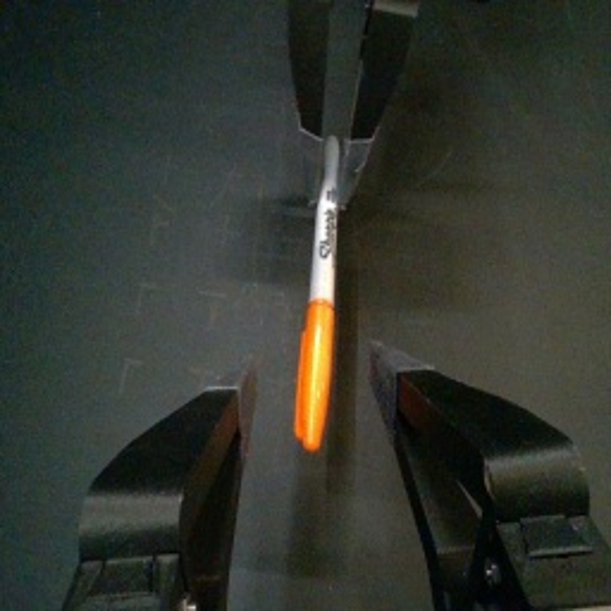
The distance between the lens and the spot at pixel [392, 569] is 8 inches.
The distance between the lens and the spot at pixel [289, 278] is 10 inches.
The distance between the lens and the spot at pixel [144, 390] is 9 inches.
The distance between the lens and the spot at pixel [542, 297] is 10 inches.
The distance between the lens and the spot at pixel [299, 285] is 10 inches.
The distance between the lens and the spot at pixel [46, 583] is 8 inches.
